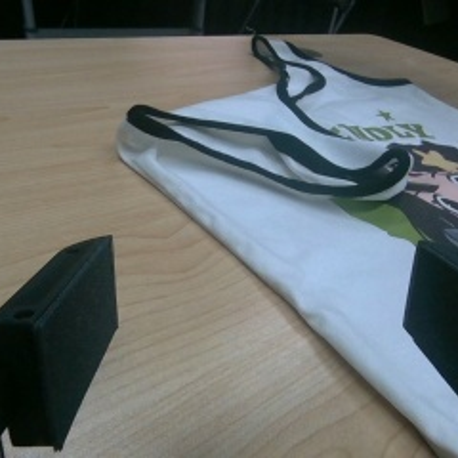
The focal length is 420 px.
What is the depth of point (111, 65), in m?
0.401
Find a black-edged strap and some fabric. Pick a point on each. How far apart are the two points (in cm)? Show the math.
Black-edged strap: at (371, 178), depth ≈ 23.5 cm
Fabric: at (329, 168), depth ≈ 25.1 cm
Offset across the image ≈ 2.1 cm
Depth offset = 25.1 - 23.5 = 1.6 cm
Straight-line distance = √(offset across the image² + depth offset²) = √(2.1² + 1.6²) = 2.6 cm
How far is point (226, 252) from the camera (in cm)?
19.8
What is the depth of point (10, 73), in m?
0.350
